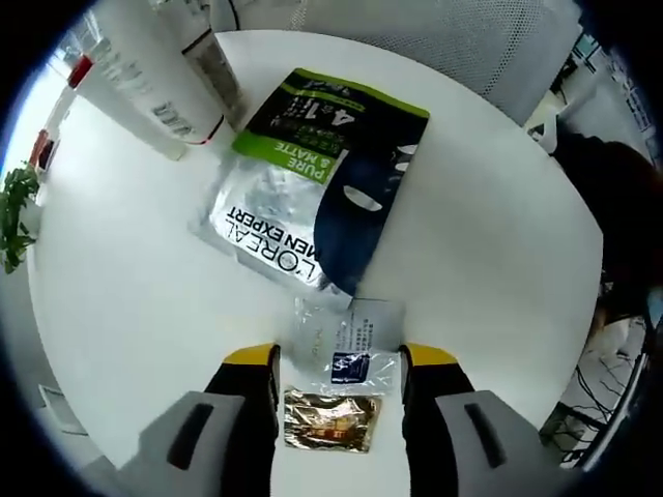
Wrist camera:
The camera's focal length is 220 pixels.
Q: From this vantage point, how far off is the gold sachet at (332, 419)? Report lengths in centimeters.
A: 11.5 cm
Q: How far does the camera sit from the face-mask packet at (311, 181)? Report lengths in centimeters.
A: 12.6 cm
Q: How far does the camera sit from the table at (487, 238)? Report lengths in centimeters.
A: 12.6 cm
